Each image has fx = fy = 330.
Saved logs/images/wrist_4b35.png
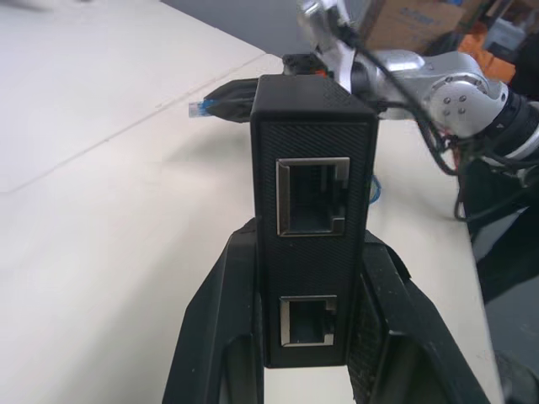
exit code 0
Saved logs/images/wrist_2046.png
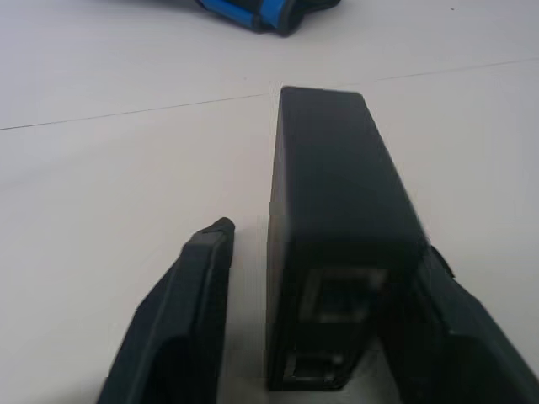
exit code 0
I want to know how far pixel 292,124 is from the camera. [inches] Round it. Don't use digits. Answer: Three inches
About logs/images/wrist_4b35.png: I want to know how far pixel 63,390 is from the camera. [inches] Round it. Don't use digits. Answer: Six inches
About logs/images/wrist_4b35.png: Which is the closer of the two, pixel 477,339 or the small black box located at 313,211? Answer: The small black box located at 313,211
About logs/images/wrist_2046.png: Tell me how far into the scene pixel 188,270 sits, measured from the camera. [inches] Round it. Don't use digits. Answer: Three inches
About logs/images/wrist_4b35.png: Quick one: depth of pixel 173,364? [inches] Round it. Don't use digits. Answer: Two inches
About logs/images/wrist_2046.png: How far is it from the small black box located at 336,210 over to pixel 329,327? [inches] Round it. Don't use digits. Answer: One inch
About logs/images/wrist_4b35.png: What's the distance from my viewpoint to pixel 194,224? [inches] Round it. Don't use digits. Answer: Ten inches
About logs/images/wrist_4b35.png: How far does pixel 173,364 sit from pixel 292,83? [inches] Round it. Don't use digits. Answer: Three inches
